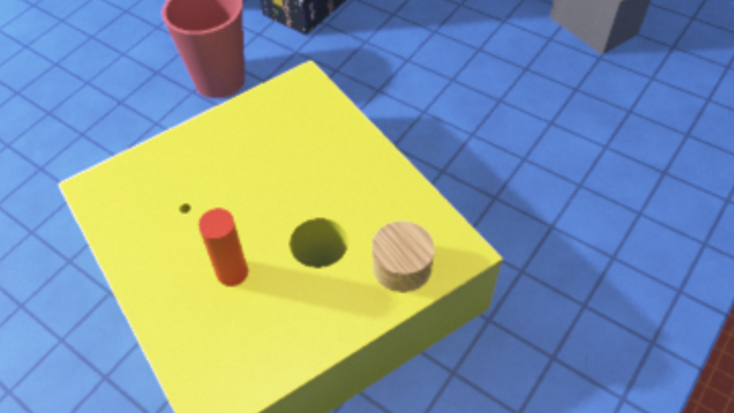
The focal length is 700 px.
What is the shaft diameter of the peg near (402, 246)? 4 cm.
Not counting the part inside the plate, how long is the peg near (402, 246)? 2 cm.
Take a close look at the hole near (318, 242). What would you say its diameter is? 4 cm.
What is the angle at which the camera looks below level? 54 degrees.
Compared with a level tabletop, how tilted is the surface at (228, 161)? 0 degrees.
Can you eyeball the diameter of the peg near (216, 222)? 2 cm.
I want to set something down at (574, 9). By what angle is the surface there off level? 90 degrees.
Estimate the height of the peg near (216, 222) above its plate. 5 cm.
